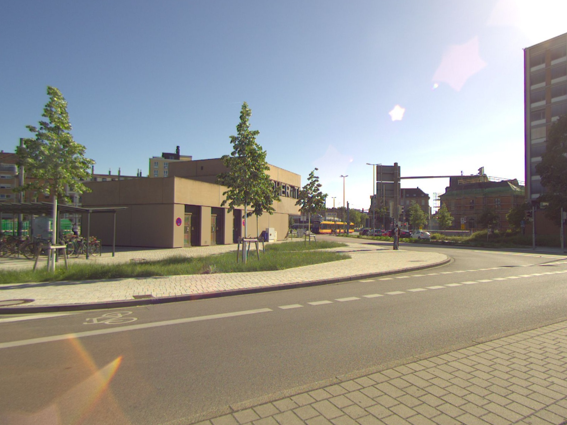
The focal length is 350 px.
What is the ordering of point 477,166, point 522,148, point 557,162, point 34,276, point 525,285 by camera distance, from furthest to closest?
point 522,148
point 557,162
point 477,166
point 34,276
point 525,285

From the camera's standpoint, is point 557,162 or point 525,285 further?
point 557,162

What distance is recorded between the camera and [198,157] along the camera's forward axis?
111ft

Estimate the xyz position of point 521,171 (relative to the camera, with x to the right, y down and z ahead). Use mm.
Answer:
(49697, -8184, 73559)

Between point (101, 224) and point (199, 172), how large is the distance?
34.2 feet

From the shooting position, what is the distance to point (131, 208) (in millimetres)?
24767

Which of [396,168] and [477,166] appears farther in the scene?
[477,166]

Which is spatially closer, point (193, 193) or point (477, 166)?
point (193, 193)

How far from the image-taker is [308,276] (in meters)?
9.65

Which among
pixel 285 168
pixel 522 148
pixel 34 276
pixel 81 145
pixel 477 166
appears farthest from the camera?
pixel 522 148

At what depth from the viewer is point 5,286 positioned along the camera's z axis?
28.3 feet

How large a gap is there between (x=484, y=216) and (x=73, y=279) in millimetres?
54853

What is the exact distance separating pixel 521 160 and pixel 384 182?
63859mm

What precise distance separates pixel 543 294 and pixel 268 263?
25.5 ft

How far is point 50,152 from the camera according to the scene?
10.9 metres

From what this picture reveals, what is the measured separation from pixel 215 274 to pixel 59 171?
554 centimetres

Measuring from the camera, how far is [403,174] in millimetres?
26382

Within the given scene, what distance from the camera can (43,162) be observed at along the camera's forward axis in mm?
10830

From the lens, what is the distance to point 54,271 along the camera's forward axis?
10669 mm

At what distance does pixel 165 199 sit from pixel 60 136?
492 inches

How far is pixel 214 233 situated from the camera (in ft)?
91.8

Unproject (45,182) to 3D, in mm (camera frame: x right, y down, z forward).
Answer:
(-7804, -940, 11644)

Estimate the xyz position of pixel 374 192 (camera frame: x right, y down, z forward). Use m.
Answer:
(6.82, -1.46, 26.38)
